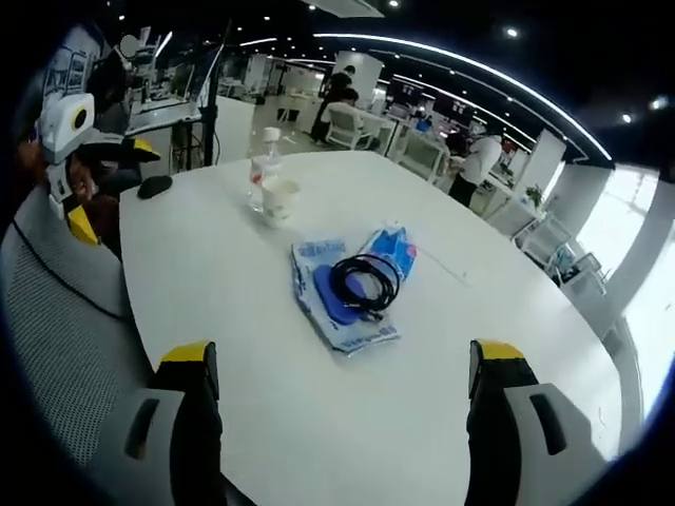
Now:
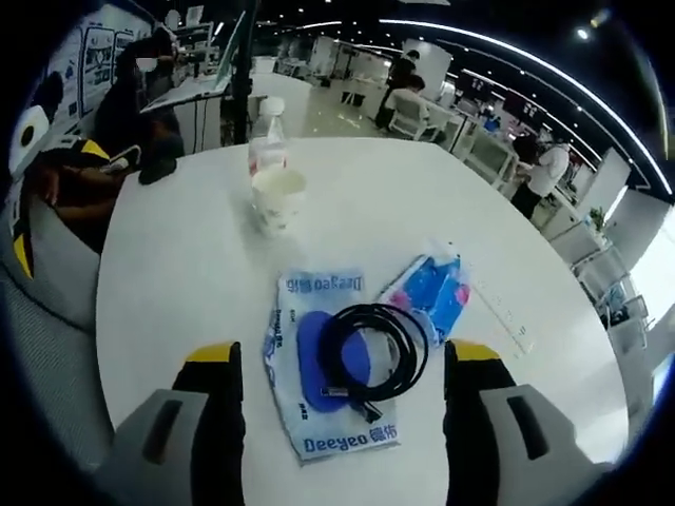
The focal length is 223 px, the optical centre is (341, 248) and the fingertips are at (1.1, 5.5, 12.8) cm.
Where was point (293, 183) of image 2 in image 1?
[291, 187]
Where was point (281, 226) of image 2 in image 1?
[283, 217]
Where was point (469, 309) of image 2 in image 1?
[419, 261]
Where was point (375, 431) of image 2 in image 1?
[383, 330]
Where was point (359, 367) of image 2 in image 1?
[359, 291]
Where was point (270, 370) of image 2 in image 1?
[304, 303]
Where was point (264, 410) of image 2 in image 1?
[305, 330]
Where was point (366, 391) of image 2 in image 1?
[368, 303]
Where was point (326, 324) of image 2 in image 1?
[331, 271]
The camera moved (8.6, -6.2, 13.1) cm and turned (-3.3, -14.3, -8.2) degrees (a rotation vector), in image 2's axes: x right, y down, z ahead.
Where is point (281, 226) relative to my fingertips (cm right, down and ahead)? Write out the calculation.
Match in image 1: (283, 217)
Lens distortion: small
Without the rotation = (283, 217) rotated by (3.3, 14.3, 8.2) degrees = (345, 201)
Disparity in x = 345 − 281 = 64 px
Pixels from centre = 345 − 341 = 4 px
Depth = (focal length × move right − pixels from centre × move ahead) ÷ disparity = (223 × 8.6 − 4 × 13.1) ÷ 64 = (1917.8 − 52.4) ÷ 64 = 1865.4 ÷ 64 = 29.1 cm
Right of the camera ≈ -8.1 cm
Down from the camera ≈ -3.0 cm
Offset = (right, down, depth) − fingertips = (-8.1, -3.0, 29.1) − (1.1, 5.5, 12.8) = (-9.2, -8.5, 16.3) cm
Between the fingers? no
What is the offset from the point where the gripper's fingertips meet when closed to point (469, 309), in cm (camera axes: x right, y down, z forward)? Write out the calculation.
Match in image 1: (419, 261)
Lens distortion: too large to triangulate
Estimated depth ≈ 29.9 cm
Right of the camera ≈ 20.1 cm
Down from the camera ≈ 9.5 cm
Offset = (right, down, depth) − fingertips = (20.1, 9.5, 29.9) − (1.1, 5.5, 12.8) = (19.0, 4.0, 17.1) cm
Between the fingers? no
